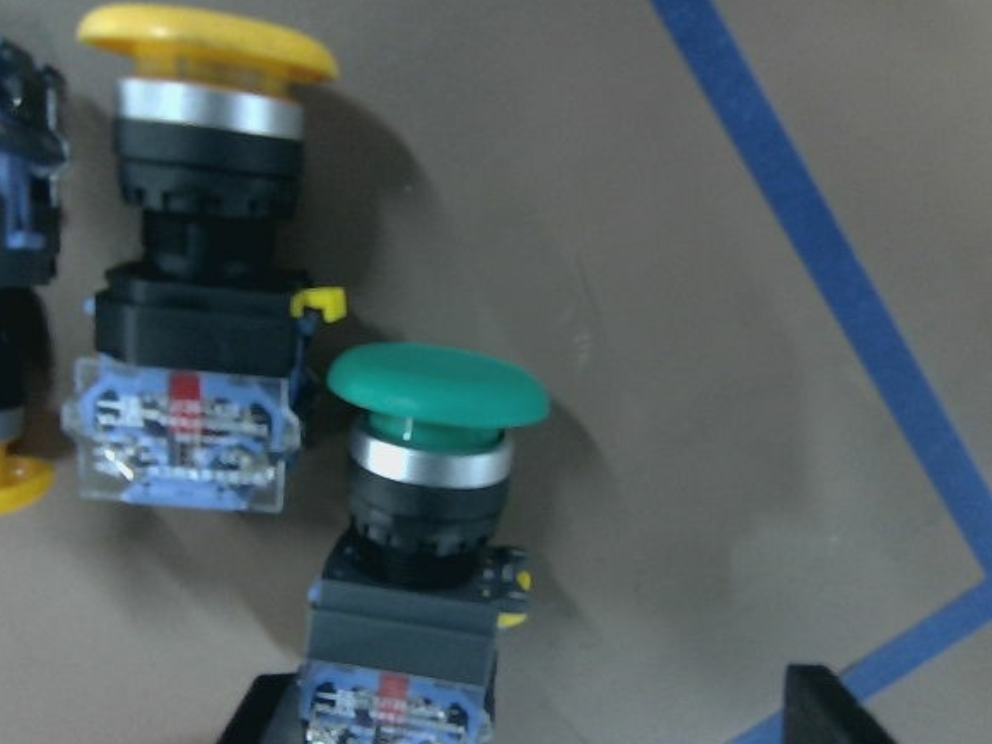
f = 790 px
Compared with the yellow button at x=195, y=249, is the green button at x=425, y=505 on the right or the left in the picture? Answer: right
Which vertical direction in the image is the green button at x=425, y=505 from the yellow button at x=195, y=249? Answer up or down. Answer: down
